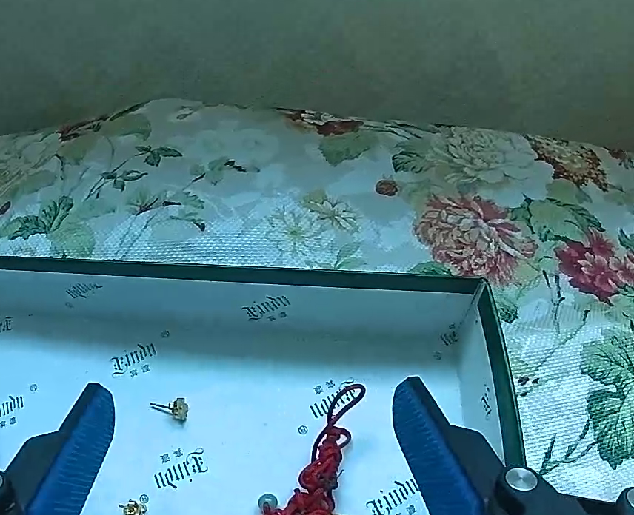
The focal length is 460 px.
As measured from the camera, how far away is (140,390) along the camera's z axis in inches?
6.02

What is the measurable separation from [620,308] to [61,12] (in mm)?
435

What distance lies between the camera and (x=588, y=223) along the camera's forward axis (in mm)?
260

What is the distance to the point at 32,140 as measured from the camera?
290mm

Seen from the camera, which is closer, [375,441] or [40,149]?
[375,441]

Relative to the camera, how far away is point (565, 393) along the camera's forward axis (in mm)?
162

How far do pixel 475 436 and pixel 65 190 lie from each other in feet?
0.782

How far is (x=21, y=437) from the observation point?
0.440 feet

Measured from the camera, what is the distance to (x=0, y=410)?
0.140m

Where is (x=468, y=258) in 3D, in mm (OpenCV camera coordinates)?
(80, 0, 232)

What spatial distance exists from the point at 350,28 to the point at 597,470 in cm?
33.3

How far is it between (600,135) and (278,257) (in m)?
0.389

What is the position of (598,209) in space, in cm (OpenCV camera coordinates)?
(19.7, -3.4, 27.1)

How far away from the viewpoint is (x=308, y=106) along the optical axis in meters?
0.377

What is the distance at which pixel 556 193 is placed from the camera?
0.905 feet

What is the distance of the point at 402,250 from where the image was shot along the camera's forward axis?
23.1cm

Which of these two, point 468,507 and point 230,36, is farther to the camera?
point 230,36

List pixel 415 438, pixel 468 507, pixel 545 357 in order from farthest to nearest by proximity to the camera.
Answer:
pixel 545 357 > pixel 415 438 > pixel 468 507

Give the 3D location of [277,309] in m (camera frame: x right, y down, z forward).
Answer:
(-0.014, 0.019, 0.161)

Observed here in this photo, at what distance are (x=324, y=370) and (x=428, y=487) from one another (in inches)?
3.10

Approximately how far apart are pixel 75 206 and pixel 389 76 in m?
0.269

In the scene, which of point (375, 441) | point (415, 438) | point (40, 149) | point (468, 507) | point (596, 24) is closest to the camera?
point (468, 507)
